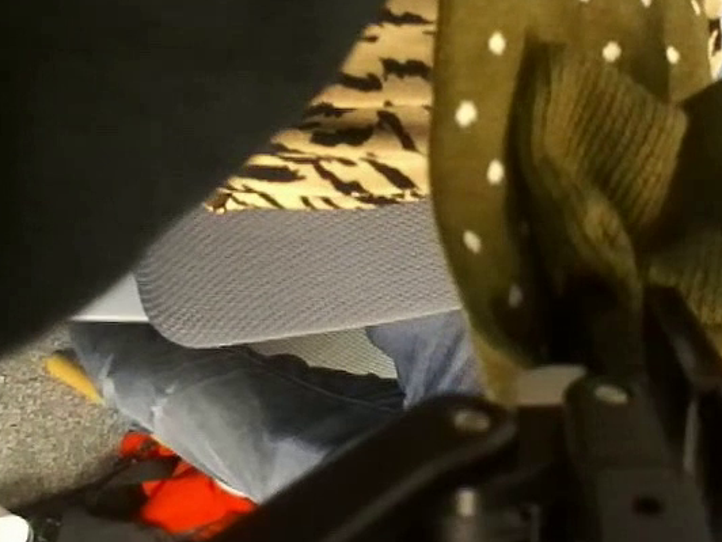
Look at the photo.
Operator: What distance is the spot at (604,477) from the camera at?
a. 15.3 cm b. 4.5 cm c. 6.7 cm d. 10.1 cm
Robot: d
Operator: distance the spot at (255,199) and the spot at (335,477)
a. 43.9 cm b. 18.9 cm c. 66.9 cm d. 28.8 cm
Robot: b
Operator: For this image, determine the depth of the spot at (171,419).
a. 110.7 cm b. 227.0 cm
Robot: a
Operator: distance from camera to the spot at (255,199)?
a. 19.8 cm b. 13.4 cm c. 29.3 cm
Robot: c
